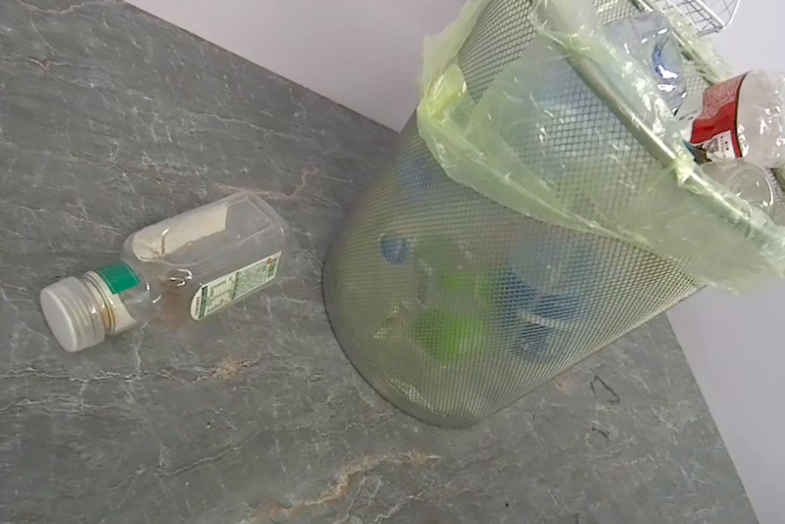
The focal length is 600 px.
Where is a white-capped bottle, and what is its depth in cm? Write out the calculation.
Position in the image: (202, 256)
Edge pixels: (47, 320), (285, 230)
Size in pixels = sqrt((285 - 47)**2 + (320 - 230)**2) = 254 px
Physical size ~ 16.3 cm
Distance from the camera = focal length * physical size / size in pixels = 600 * 16.3 / 254 = 38.5 cm
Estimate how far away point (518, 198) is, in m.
0.341
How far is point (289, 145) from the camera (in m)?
0.604
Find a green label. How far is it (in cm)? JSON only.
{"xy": [120, 278], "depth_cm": 36.7}
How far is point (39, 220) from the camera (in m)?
0.407
